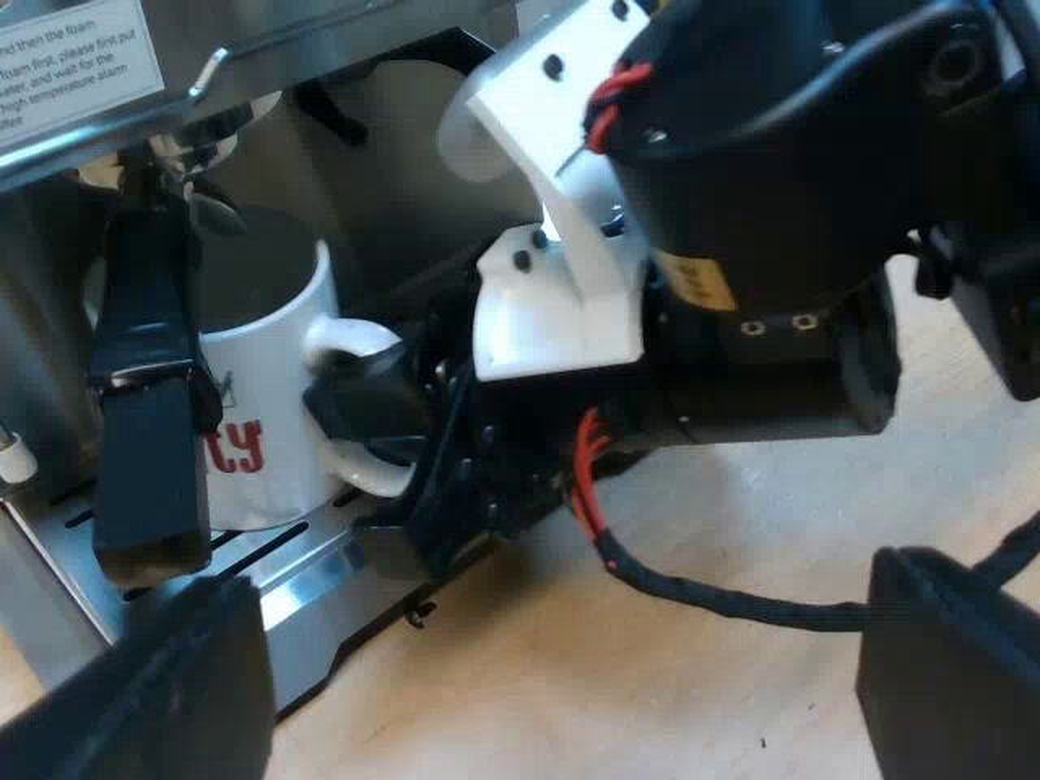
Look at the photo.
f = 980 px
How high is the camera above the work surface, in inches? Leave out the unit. 13.4
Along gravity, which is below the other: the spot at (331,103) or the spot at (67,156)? spot at (331,103)
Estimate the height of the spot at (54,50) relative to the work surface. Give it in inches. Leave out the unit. 9.8
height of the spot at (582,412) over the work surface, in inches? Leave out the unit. 6.3
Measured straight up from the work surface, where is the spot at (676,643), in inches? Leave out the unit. 0.0
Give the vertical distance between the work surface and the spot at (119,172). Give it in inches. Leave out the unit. 7.8
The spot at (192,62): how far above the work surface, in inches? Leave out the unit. 9.4
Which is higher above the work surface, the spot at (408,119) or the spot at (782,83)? spot at (782,83)
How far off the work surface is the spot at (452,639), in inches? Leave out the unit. 0.0
